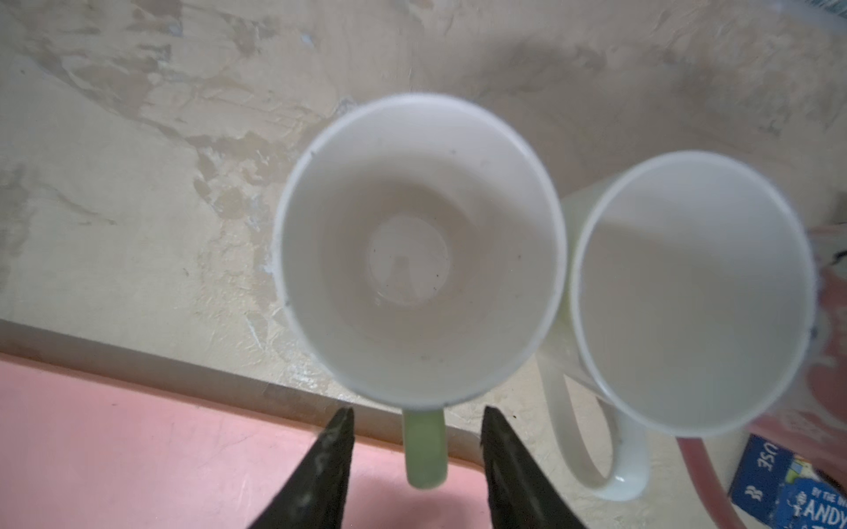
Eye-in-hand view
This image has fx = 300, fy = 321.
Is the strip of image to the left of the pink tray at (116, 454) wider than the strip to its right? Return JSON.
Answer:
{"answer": "no"}
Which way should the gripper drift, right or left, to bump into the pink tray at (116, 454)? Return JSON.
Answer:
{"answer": "left"}
